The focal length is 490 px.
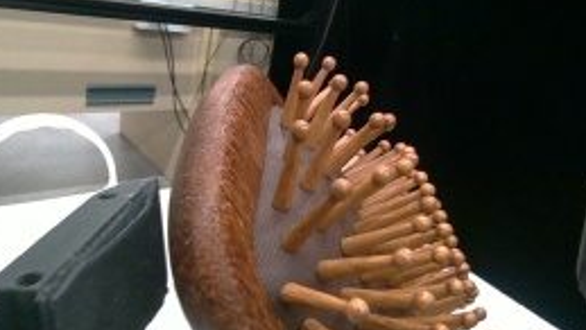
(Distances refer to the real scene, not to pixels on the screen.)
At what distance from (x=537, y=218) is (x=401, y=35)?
0.684m

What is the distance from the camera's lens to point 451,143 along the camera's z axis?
4.711 feet

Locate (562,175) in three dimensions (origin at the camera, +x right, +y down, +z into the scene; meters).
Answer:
(0.672, 0.026, 1.183)

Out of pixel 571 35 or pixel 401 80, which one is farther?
pixel 401 80

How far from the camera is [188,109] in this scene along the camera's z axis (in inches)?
66.77

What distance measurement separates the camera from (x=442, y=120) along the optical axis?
1453 millimetres

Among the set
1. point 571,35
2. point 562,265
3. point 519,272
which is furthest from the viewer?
point 519,272

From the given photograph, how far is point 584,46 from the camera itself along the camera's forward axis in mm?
1100

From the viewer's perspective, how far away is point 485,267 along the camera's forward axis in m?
1.362

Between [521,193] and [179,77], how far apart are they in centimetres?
109.4

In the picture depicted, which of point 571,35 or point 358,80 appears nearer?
point 571,35

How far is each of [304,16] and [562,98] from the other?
0.743 meters

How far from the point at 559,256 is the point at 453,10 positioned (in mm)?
728

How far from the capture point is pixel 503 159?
1305 mm

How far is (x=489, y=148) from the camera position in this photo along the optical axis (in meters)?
1.335

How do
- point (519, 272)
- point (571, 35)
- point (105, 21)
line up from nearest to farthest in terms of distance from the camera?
point (571, 35) → point (519, 272) → point (105, 21)

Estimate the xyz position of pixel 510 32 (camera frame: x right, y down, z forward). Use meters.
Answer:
(0.566, -0.344, 1.246)

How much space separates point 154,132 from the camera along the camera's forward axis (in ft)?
6.271

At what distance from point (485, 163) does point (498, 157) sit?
1.82 inches

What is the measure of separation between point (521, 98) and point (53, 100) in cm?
129.3

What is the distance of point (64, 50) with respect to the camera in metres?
1.372

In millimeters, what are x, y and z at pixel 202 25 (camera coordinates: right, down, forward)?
(-224, -347, 1239)
